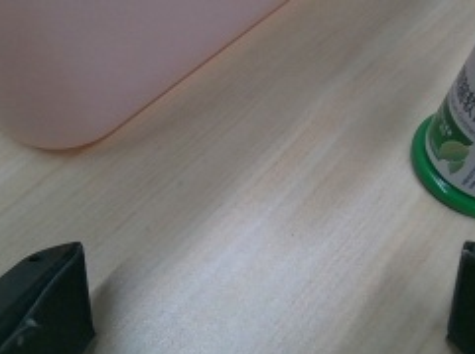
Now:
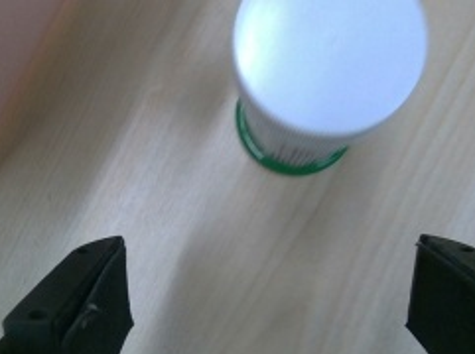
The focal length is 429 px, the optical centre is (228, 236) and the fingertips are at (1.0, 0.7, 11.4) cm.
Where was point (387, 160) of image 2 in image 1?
out of view
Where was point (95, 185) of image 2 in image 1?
[237, 183]
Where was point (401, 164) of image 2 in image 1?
out of view
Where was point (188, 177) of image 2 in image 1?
[350, 197]
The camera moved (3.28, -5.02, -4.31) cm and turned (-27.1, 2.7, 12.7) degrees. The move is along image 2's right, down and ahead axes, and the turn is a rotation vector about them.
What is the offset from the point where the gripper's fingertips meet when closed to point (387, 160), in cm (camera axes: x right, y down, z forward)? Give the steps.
Same point in image 1: out of view, so can't triangulate
Estimated depth: about 14.3 cm
Right of the camera = (x - centre x) * depth / focal length = (387 - 228) * 14.3 / 429 = 5.3 cm
Down from the camera = (y - centre y) * depth / focal length = (160 - 236) * 14.3 / 429 = -2.5 cm
Offset = (right, down, depth) - fingertips = (5.3, -2.5, 14.3) - (1.0, 0.7, 11.4) = (4.3, -3.2, 2.9) cm
Between the fingers? no
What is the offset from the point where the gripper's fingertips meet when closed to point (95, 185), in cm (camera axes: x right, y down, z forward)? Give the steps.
Same point in image 1: (237, 183)
Lens distortion: small
Corrected for the turn = (237, 183) rotated by (27.1, -2.7, -12.7) degrees = (176, -51)
Disparity in y = -51 - 185 = -236 px
Pixels from centre = -51 - 236 = -287 px
Depth = (focal length * move down - pixels from centre * move ahead) / disparity = (429 * (-5.02) - (-287) * (-4.31)) / (-236) = (-2153.58 - 1236.97) / (-236) = -3390.55 / (-236) = 14.4 cm
Right of the camera = (x - centre x) * depth / focal length = (95 - 228) * 14.4 / 429 = -4.5 cm
Down from the camera = (y - centre y) * depth / focal length = (185 - 236) * 14.4 / 429 = -1.7 cm
Offset = (right, down, depth) - fingertips = (-4.5, -1.7, 14.4) - (1.0, 0.7, 11.4) = (-5.5, -2.4, 3.0) cm
Between the fingers? no
